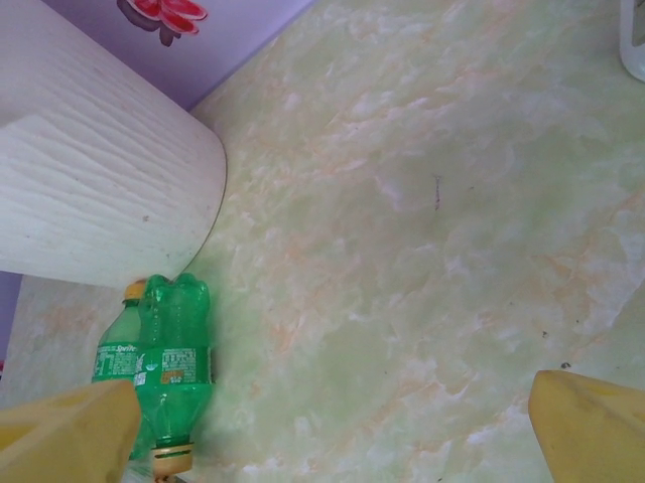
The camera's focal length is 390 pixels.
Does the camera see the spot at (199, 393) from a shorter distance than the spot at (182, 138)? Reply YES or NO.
YES

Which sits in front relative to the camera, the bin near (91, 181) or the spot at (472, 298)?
the spot at (472, 298)

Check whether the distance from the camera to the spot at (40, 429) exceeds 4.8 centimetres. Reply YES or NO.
YES

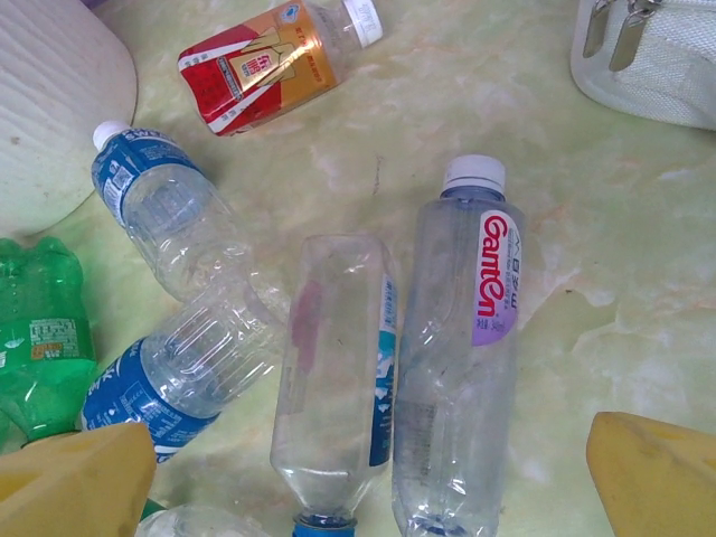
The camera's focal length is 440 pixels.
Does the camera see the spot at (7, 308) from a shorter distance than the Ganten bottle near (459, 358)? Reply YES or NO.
NO

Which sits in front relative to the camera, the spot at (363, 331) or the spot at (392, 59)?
the spot at (363, 331)

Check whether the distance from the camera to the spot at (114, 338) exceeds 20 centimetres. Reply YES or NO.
YES

